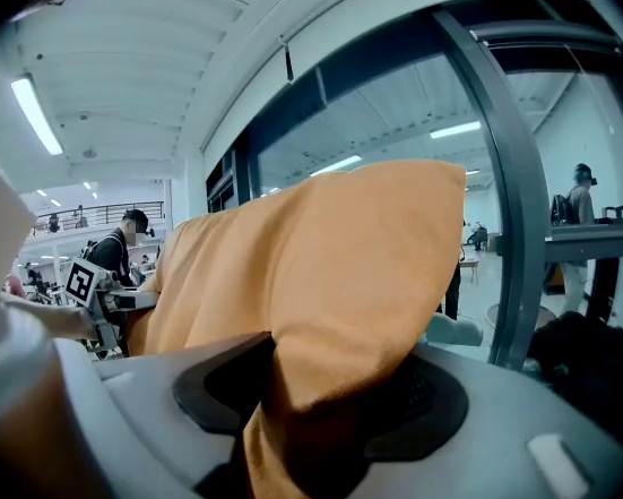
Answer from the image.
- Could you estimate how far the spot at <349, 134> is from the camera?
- Approximately 2.62 m
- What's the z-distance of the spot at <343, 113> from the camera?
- Approximately 2.09 m
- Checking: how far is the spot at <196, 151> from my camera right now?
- Approximately 1.87 m
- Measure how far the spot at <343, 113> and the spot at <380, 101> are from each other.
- Approximately 0.55 m
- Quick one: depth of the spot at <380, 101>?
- Approximately 1.80 m
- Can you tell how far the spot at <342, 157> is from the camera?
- Approximately 3.41 m
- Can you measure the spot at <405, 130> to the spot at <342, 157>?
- Approximately 1.40 m
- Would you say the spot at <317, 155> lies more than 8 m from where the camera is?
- No
